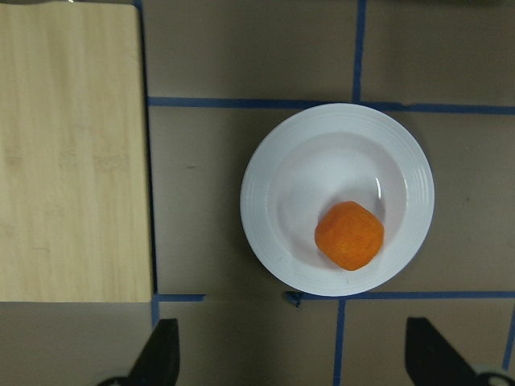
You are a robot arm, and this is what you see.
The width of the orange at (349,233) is 69 mm.
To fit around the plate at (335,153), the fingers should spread 224 mm.
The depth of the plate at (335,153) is 437 mm.
